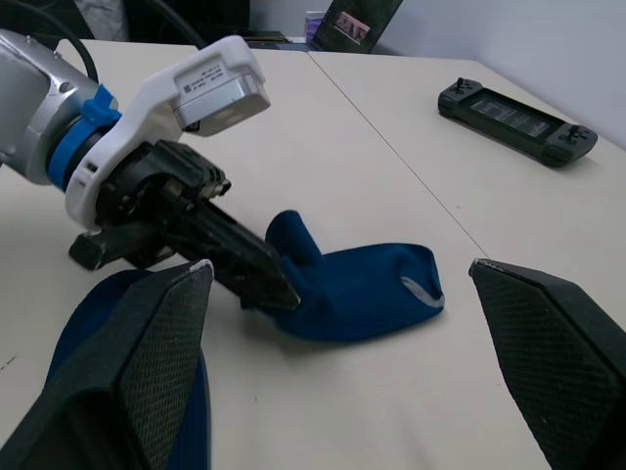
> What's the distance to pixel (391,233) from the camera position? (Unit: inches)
13.0 in
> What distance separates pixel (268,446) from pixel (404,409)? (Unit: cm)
7.8 cm
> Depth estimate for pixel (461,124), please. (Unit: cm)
55.3 cm
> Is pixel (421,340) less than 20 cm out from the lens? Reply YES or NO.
NO
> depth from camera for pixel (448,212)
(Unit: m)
0.372 m
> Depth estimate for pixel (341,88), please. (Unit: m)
0.574 m
